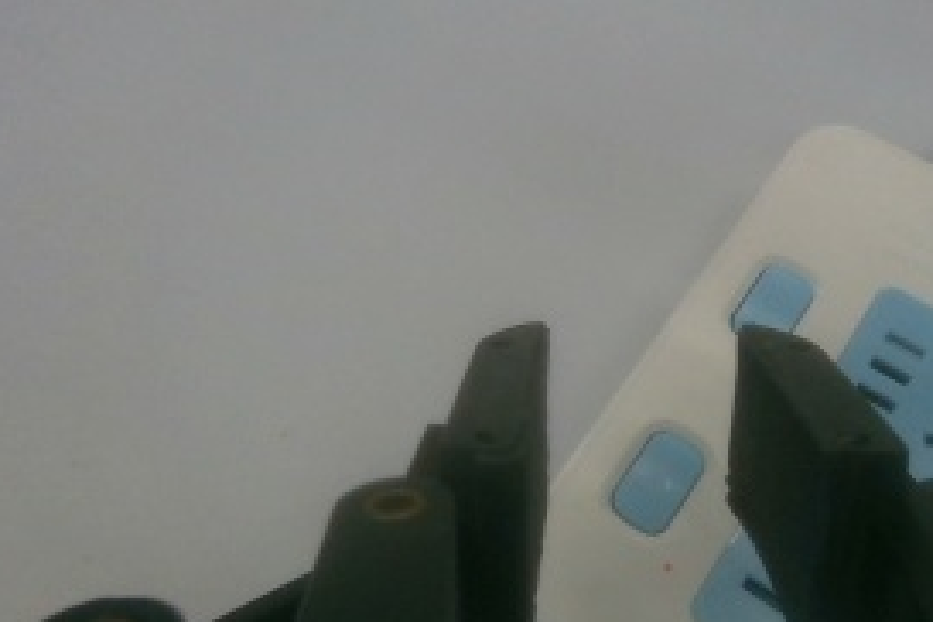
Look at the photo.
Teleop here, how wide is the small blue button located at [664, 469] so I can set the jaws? Close to 0.010 meters.
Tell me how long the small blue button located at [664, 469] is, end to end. It measures roughly 0.018 meters.
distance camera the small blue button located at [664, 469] 0.133 meters or so.
